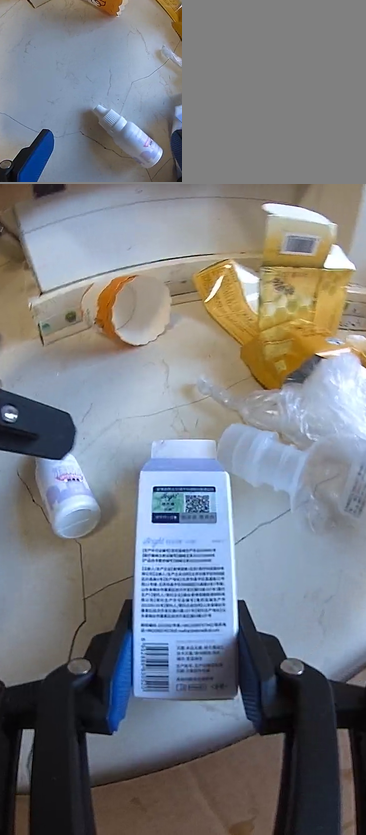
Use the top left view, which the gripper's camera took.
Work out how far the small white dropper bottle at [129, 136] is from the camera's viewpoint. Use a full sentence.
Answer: The small white dropper bottle at [129, 136] is at a depth of 130 millimeters.
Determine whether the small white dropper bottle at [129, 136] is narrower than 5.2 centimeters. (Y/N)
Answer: Y
